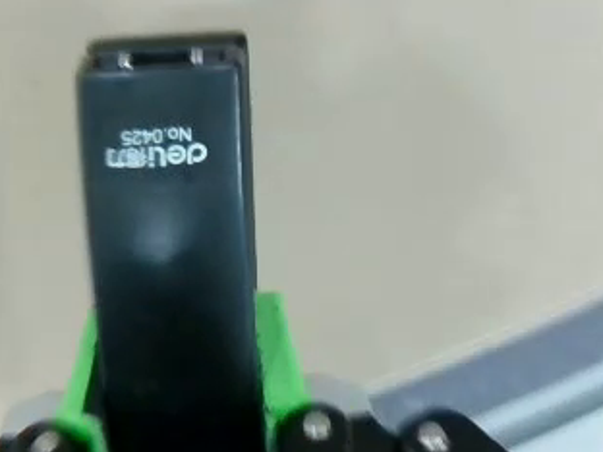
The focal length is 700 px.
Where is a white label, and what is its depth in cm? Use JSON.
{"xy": [147, 147], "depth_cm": 10.7}
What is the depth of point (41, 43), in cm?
24.9
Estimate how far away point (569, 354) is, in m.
1.421
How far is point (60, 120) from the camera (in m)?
0.260
